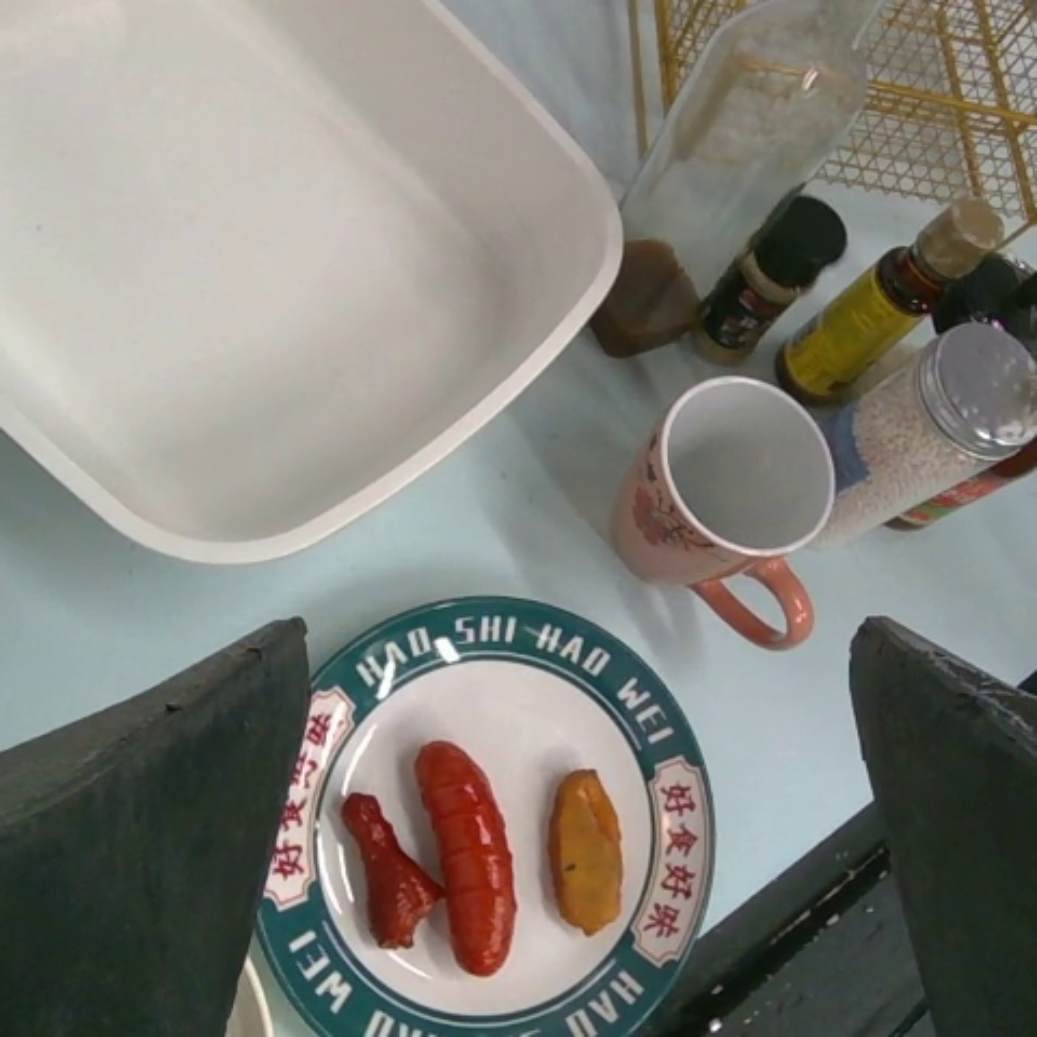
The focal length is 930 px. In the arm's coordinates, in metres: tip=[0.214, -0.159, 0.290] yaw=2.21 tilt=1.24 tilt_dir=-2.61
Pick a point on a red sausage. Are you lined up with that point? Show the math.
Red sausage: pixel (456, 789)
Spot straight below the gripper: (397, 779)
Error right in the picture ~ 0.022 m
Error up in the picture ~ -0.005 m
Picture right, in the arm's axes = (cos(yaw), sin(yaw)) = (cos(2.21), sin(2.21)) = (-0.597, 0.803)
Picture up, in the arm's axes = (-sin(yaw), cos(yaw)) = (-0.803, -0.597)
Move = error right * picture right + error up * picture up = 0.022 * (-0.597, 0.803) + (-0.005) * (-0.803, -0.597) = (-0.009, 0.021) m
Target = tip + move = (0.214, -0.159) + (-0.009, 0.021) = (0.205, -0.138) m
Length of the move = sqrt((-0.009)**2 + 0.021**2) = 0.023 m
Lined up (within 0.02 m)? 0.023 >= 0.02, so no
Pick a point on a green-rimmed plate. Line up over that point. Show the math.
Green-rimmed plate: pixel (495, 675)
Spot straight below the gripper: (397, 779)
Error right in the picture ~ 0.041 m
Error up in the picture ~ 0.047 m
Picture right, in the arm's axes = (cos(yaw), sin(yaw)) = (cos(2.21), sin(2.21)) = (-0.597, 0.803)
Picture up, in the arm's axes = (-sin(yaw), cos(yaw)) = (-0.803, -0.597)
Move = error right * picture right + error up * picture up = 0.041 * (-0.597, 0.803) + 0.047 * (-0.803, -0.597) = (-0.062, 0.005) m
Target = tip + move = (0.214, -0.159) + (-0.062, 0.005) = (0.152, -0.154) m
Length of the move = sqrt((-0.062)**2 + 0.005**2) = 0.062 m
Lined up already (within 0.02 m)? 0.062 >= 0.02, so no
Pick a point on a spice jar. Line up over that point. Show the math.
Spice jar: pixel (947, 420)
Spot straight below the gripper: (397, 779)
Error right in the picture ~ 0.203 m
Error up in the picture ~ 0.138 m
Picture right, in the arm's axes = (cos(yaw), sin(yaw)) = (cos(2.21), sin(2.21)) = (-0.597, 0.803)
Picture up, in the arm's axes = (-sin(yaw), cos(yaw)) = (-0.803, -0.597)
Move = error right * picture right + error up * picture up = 0.203 * (-0.597, 0.803) + 0.138 * (-0.803, -0.597) = (-0.232, 0.081) m
Target = tip + move = (0.214, -0.159) + (-0.232, 0.081) = (-0.018, -0.078) m
Length of the move = sqrt((-0.232)**2 + 0.081**2) = 0.246 m
Lined up already (within 0.02 m)? 0.246 >= 0.02, so no
